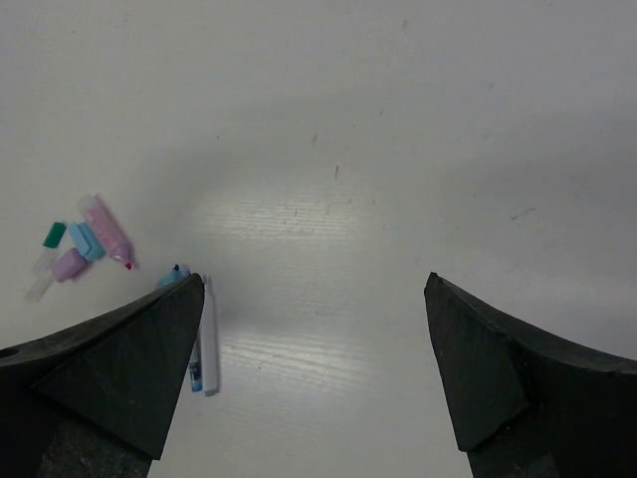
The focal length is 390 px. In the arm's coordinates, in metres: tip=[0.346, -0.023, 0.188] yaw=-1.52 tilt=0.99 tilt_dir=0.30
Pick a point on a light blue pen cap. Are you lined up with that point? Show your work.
Light blue pen cap: at (90, 248)
Spot straight below the gripper: (399, 275)
Gap right in the picture ≈ -0.326 m
Gap up in the picture ≈ 0.026 m
Picture right, in the arm's axes = (cos(yaw), sin(yaw)) = (cos(-1.52), sin(-1.52)) = (0.051, -0.999)
Picture up, in the arm's axes = (-sin(yaw), cos(yaw)) = (0.999, 0.051)
Move = gap right × picture right + gap up × picture up = -0.326 × (0.051, -0.999) + 0.026 × (0.999, 0.051) = (0.009, 0.327) m
Target = tip + move = (0.346, -0.023) + (0.009, 0.327) = (0.355, 0.304) m
Distance to move = √(0.009² + 0.327²) = 0.327 m
Lined up (within 0.02 m)? 0.327 ≥ 0.02, so no
